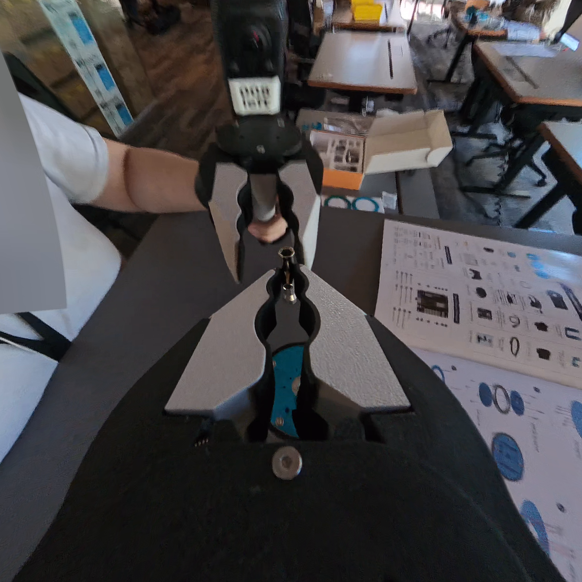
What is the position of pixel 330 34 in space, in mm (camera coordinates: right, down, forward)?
(367, -2420, 2338)

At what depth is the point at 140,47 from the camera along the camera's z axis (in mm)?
4254

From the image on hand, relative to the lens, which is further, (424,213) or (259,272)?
(424,213)

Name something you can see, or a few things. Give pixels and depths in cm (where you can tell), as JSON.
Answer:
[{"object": "open cardboard box", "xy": [395, 146]}, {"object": "teal disc", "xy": [285, 398], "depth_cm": 22.8}]

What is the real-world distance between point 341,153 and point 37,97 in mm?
1713

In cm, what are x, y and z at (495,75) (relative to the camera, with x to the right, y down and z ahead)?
(156.8, -165.3, 190.1)

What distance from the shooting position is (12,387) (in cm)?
21.7

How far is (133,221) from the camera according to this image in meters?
1.97

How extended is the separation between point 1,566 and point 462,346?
443 millimetres

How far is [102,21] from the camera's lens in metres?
2.42

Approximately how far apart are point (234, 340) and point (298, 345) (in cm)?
17.7

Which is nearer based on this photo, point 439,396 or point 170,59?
point 439,396

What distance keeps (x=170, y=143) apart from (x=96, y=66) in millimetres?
831

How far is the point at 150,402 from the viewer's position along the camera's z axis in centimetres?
6.6

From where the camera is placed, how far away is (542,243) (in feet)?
1.20

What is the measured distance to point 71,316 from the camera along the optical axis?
275mm

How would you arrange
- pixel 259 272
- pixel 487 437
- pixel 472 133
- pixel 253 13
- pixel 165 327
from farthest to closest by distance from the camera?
pixel 472 133 > pixel 259 272 > pixel 165 327 > pixel 487 437 > pixel 253 13

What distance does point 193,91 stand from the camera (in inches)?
138.43
